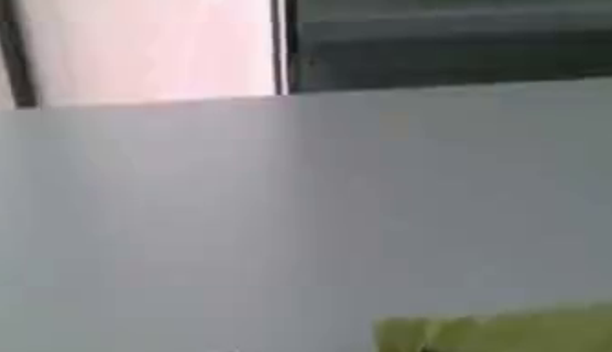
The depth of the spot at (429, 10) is 103.6 cm.
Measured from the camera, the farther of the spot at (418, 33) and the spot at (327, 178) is the spot at (418, 33).
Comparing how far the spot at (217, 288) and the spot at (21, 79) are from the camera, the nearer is the spot at (217, 288).
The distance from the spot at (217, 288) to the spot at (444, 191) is 14.8 cm.
